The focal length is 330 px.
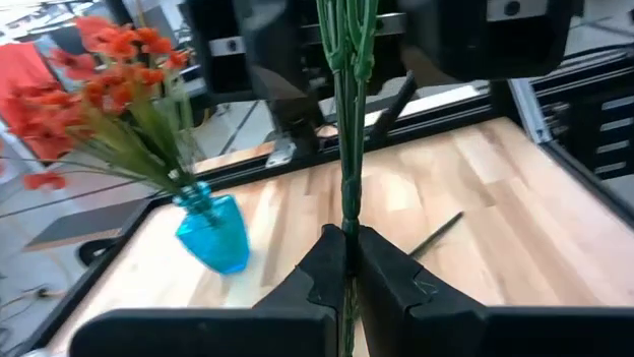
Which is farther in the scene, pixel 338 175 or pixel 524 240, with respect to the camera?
pixel 338 175

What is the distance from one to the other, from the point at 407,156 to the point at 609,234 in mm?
292

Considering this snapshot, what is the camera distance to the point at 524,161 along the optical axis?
454 mm

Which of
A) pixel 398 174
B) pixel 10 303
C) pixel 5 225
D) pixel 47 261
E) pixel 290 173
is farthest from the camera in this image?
pixel 5 225

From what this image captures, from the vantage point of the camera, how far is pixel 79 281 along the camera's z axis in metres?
0.543

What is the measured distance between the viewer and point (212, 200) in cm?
43.5

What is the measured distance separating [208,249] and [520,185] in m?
0.413

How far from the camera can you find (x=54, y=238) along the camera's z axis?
289.0 centimetres

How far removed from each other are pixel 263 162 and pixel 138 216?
0.928ft

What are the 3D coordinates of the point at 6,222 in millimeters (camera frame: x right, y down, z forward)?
(-3429, 484, 3624)

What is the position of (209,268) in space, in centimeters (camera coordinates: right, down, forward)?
(-14.9, 12.4, 45.6)

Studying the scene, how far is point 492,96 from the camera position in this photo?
1.855 feet

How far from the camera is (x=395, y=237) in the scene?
0.415 meters

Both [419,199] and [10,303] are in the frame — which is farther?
[10,303]

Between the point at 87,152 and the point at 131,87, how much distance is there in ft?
0.265

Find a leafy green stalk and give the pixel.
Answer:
(350,149)

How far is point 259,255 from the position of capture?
0.472 m

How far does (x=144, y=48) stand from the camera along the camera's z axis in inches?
14.10
